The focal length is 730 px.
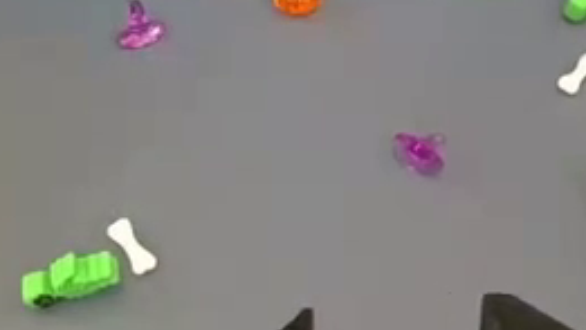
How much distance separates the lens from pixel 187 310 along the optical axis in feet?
0.874

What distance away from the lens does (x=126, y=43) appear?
0.347 m

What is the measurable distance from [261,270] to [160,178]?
0.061 m

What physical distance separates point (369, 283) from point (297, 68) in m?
0.116

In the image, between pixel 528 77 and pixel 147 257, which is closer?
pixel 147 257

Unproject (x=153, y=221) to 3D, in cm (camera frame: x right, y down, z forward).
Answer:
(-5.5, 2.3, 28.9)

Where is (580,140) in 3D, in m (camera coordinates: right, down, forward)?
(0.127, -0.011, 0.318)

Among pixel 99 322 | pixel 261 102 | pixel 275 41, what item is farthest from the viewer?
pixel 275 41

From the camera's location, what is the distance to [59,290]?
0.258 metres

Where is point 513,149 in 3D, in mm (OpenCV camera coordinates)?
(96, -7, 314)

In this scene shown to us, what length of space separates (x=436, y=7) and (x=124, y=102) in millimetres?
161

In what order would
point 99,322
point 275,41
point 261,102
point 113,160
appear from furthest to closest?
point 275,41
point 261,102
point 113,160
point 99,322

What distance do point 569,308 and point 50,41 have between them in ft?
0.848

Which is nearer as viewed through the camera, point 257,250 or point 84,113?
point 257,250

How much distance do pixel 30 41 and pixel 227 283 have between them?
162 millimetres

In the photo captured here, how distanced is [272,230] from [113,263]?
0.063 metres

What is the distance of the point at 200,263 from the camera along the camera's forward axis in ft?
0.913

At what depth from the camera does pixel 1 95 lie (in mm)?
329

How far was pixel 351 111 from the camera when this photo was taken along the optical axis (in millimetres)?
326

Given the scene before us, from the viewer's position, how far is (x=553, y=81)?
339 millimetres

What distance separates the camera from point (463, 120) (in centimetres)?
32.4

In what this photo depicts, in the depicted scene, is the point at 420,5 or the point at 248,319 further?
the point at 420,5

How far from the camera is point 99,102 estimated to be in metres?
0.327
